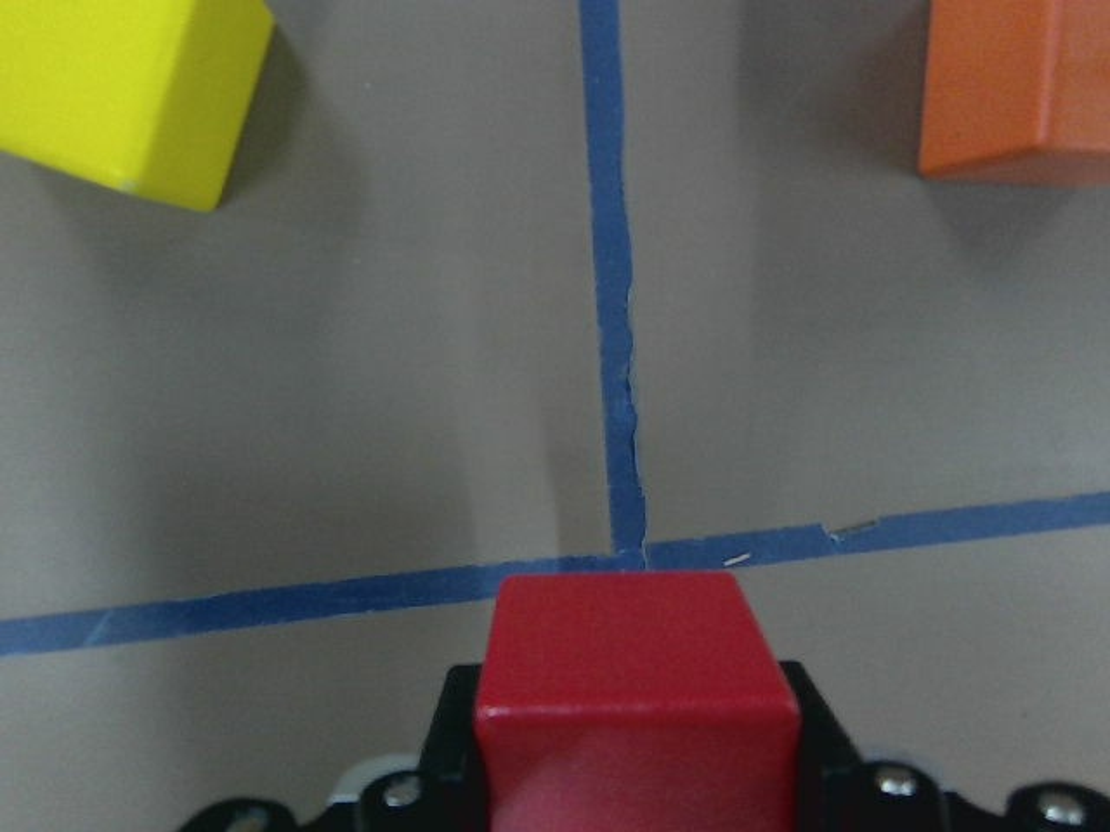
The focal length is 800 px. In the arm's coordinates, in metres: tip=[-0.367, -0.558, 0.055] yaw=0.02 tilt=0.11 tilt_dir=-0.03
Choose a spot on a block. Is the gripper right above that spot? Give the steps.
Block: pixel (632, 678)
Going straight down, the gripper lands at: (622, 707)
Error right in the image ≈ -0.002 m
Error up in the image ≈ 0.016 m
Image right, in the arm's axes = (cos(yaw), sin(yaw)) = (cos(0.02), sin(0.02)) = (1.000, 0.020)
Image up, in the arm's axes = (-sin(yaw), cos(yaw)) = (-0.020, 1.000)
Move = error right * image right + error up * image up = -0.002 * (1.000, 0.020) + 0.016 * (-0.020, 1.000) = (-0.002, 0.016) m
New position = tip + move = (-0.367, -0.558) + (-0.002, 0.016) = (-0.369, -0.542) m
Length of the move = sqrt((-0.002)^2 + 0.016^2) = 0.016 m
Lined up (within 0.02 m)? 0.016 < 0.02, so yes
